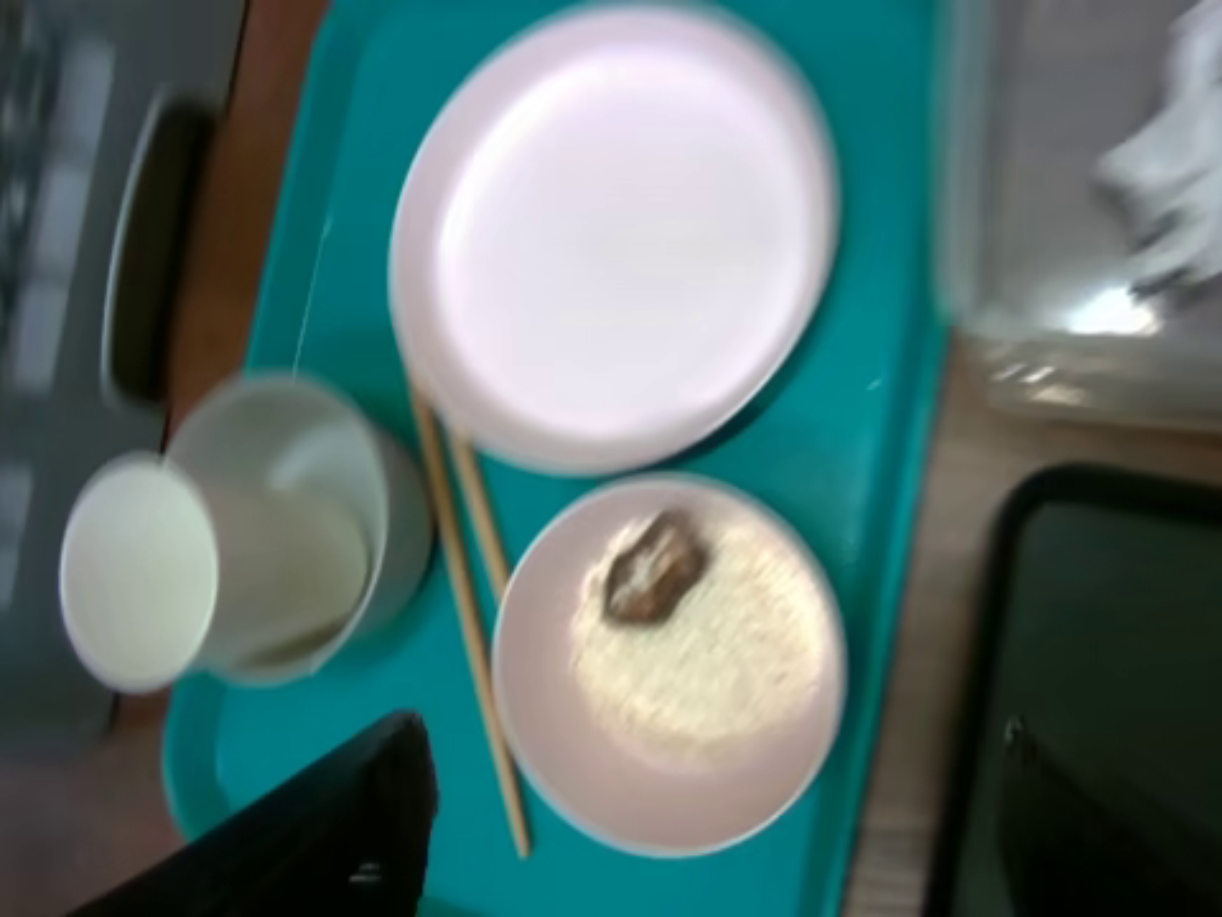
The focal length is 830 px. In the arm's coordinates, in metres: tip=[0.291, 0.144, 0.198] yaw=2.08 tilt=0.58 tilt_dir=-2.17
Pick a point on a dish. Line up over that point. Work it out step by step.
Dish: at (612, 238)
Where the gripper would land: (872, 604)
Gap right in the picture ~ -0.104 m
Gap up in the picture ~ 0.142 m
Picture right, in the arm's axes = (cos(yaw), sin(yaw)) = (cos(2.08), sin(2.08)) = (-0.487, 0.873)
Picture up, in the arm's axes = (-sin(yaw), cos(yaw)) = (-0.873, -0.487)
Move = gap right * picture right + gap up * picture up = -0.104 * (-0.487, 0.873) + 0.142 * (-0.873, -0.487) = (-0.073, -0.160) m
Goal = tip + move = (0.291, 0.144) + (-0.073, -0.160) = (0.218, -0.016) m
Distance to move = sqrt((-0.073)**2 + (-0.160)**2) = 0.176 m
Lined up already (within 0.02 m)? 0.176 >= 0.02, so no
